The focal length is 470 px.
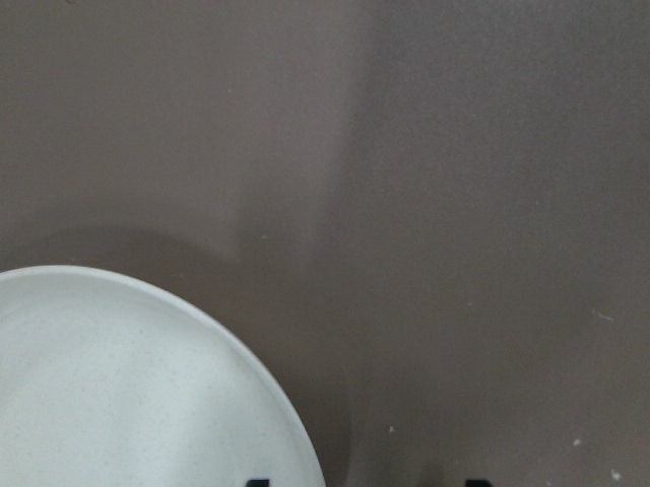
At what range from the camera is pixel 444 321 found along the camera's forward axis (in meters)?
0.184

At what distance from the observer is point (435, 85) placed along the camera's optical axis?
6.93 inches

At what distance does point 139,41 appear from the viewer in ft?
0.629

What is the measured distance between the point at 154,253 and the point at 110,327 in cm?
3.7

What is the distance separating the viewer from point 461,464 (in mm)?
188

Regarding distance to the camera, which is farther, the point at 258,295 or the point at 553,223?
the point at 258,295

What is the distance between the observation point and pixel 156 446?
20.5 cm

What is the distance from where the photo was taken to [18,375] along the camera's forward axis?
211 millimetres

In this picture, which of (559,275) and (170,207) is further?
(170,207)

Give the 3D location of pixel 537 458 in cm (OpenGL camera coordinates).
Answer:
(8.3, -8.5, -18.3)

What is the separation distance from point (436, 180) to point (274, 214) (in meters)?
0.065

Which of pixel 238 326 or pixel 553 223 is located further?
pixel 238 326

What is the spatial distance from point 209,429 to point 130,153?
0.398 ft

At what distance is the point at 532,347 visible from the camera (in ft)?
0.590

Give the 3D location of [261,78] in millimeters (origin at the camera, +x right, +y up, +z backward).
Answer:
(-26, 65, -186)

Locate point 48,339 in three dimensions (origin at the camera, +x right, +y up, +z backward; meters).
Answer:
(-0.122, -0.043, -0.206)

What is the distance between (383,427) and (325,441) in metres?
0.025

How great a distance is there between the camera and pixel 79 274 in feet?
0.620

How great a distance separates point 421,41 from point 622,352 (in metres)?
0.139

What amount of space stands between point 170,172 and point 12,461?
15.6 centimetres

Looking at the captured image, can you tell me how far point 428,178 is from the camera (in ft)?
0.589
